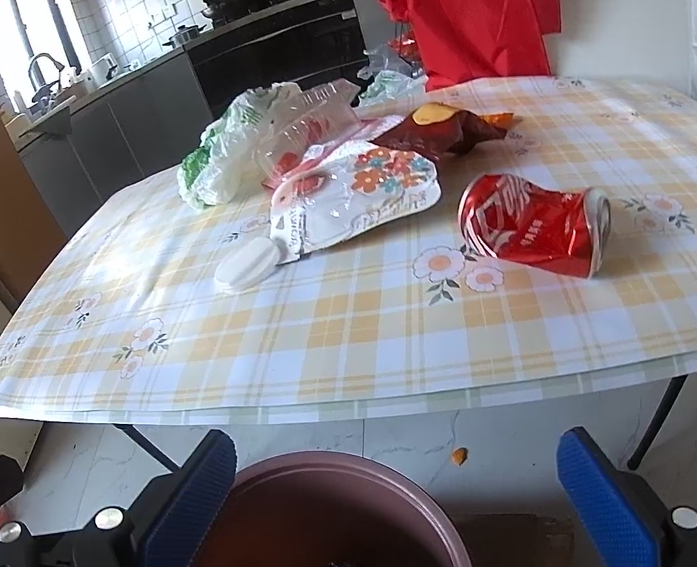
The depth at the worktop located at (397, 321) is 27 cm.
The camera is separated from the spot at (534, 26) by 52 cm.
As for the spot at (312, 265) and the can located at (533, 224), the farther away is the spot at (312, 265).
The bag located at (228, 152) appears at a camera distance of 43 cm.
Of the spot at (583, 128) and the pouch located at (357, 199), the one sitting further away is the spot at (583, 128).
The direct distance between the pouch located at (357, 199) and the worktop located at (397, 321) works out to 14 cm.
